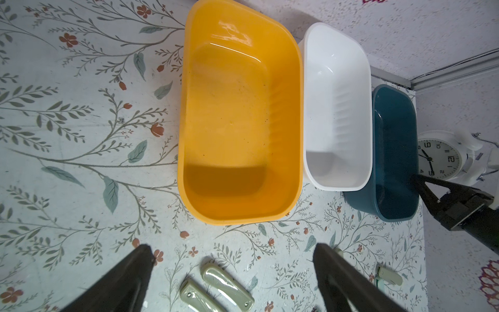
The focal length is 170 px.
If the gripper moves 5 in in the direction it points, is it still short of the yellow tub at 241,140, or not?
Yes
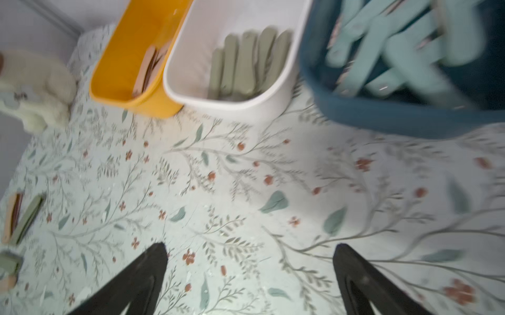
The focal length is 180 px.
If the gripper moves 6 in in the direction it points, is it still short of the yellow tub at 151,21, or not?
Yes
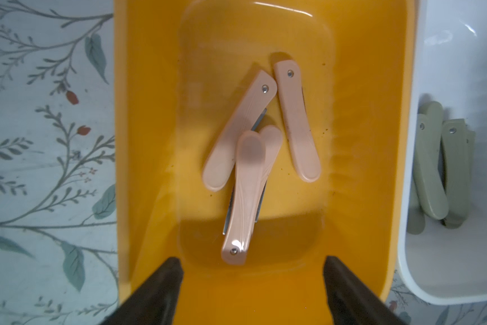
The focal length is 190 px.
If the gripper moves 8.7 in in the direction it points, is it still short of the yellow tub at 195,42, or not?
No
